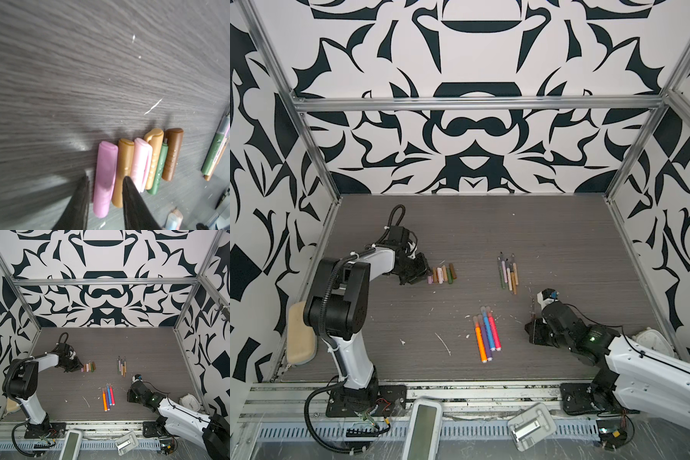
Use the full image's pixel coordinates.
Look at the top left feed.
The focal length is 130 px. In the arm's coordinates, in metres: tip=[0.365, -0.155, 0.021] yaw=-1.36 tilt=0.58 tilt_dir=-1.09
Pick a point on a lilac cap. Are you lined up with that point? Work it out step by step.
Lilac cap: pixel (105, 160)
Spot straight below the gripper: (104, 185)
Error right in the image ≈ 0.001 m
Error up in the image ≈ 0.020 m
Image right, in the arm's axes = (cos(yaw), sin(yaw)) = (cos(-1.36), sin(-1.36)) = (0.209, -0.978)
Image up, in the arm's axes = (-sin(yaw), cos(yaw)) = (0.978, 0.209)
Move = error right × image right + error up × image up = 0.001 × (0.209, -0.978) + 0.020 × (0.978, 0.209) = (0.020, 0.003) m
New position = tip + move = (0.365, -0.155) + (0.020, 0.003) = (0.385, -0.152) m
Distance to move = √(0.020² + 0.003²) = 0.02022 m
Lined up (within 0.02 m)? 0.02022 ≥ 0.02, so no
